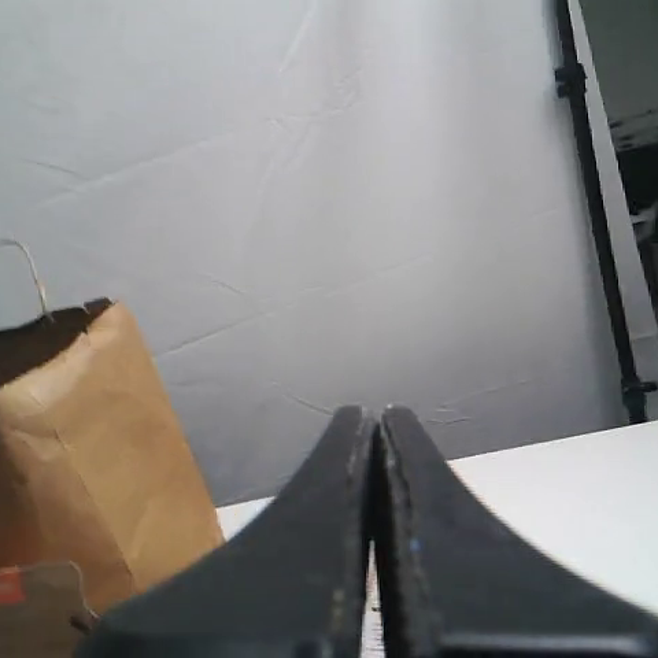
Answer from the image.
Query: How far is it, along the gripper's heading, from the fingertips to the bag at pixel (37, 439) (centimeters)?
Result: approx. 23.9 cm
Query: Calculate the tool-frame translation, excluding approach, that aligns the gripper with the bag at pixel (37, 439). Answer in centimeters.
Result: left by 18.5 cm; down by 13.6 cm
